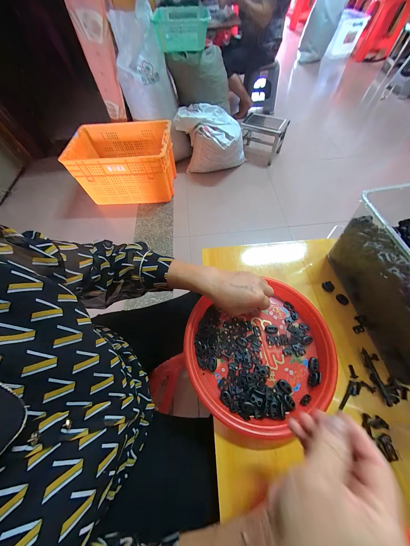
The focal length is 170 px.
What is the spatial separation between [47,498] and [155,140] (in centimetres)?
147.0

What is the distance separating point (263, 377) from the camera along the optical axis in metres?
0.281

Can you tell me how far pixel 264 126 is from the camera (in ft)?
4.270

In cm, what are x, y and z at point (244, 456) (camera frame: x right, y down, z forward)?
(5.6, 26.0, 24.6)

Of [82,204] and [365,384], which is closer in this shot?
[365,384]

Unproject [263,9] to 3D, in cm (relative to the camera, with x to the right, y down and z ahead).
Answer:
(37.1, -168.3, 110.3)

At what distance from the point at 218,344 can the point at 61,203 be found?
192.2cm

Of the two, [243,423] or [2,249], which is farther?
[243,423]

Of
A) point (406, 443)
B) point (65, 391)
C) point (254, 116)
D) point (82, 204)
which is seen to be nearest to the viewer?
point (65, 391)

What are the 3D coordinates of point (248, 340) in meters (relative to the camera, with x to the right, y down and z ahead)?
(0.076, 0.120, 0.306)

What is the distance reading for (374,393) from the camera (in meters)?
0.267

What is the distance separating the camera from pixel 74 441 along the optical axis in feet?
0.565

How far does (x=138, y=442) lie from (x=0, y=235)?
0.349 metres

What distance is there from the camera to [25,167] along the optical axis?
4.546 ft

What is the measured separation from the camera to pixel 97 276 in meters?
0.263

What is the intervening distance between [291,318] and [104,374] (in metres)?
0.303

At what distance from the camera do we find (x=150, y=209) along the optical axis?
1202 millimetres

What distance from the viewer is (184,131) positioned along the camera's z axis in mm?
1178

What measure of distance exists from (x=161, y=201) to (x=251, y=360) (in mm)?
1166

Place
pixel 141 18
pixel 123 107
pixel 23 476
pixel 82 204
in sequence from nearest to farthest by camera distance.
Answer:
pixel 23 476
pixel 141 18
pixel 123 107
pixel 82 204

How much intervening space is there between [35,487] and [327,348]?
35.3 centimetres

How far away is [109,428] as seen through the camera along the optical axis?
0.195 meters

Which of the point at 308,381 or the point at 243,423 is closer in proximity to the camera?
the point at 243,423
